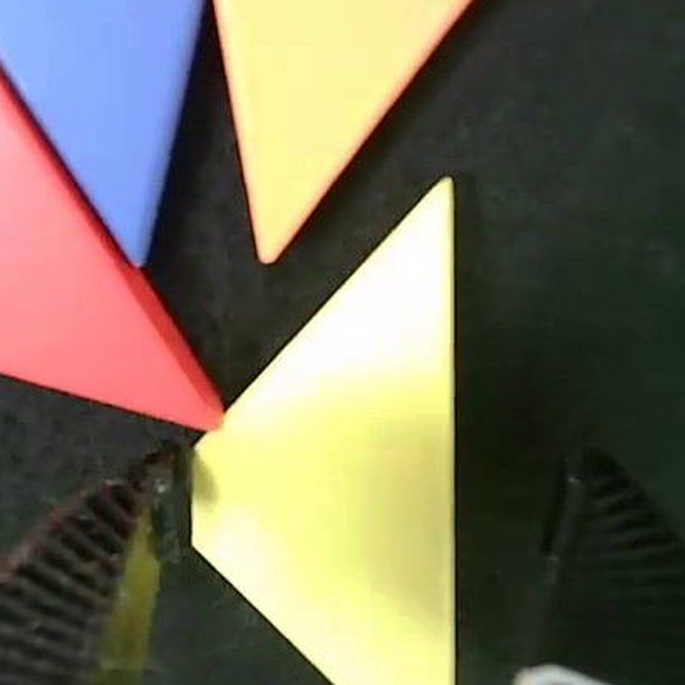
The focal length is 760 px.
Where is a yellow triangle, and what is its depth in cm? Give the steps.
Pixel: (324, 496)
Edges: (196, 476), (453, 476)
Size in the image = 453 - 196 = 257 px
True size ≈ 4.3 cm
Depth = focal length · true size / size in the image = 760 · 4.3 / 257 = 12.7 cm
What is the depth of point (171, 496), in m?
0.116
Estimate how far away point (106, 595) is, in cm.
9.3
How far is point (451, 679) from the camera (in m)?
0.149
